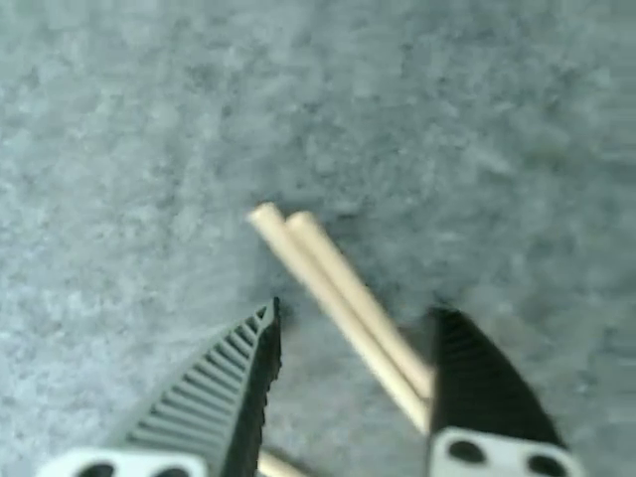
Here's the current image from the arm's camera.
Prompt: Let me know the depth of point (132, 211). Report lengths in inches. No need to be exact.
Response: 4 in

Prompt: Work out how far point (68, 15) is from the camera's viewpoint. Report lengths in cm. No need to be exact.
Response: 9 cm

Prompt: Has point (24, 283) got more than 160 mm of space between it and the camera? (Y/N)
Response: N

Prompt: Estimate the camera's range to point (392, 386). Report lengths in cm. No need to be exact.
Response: 12 cm

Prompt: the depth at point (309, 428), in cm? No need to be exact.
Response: 13 cm

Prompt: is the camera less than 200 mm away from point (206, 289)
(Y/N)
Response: Y

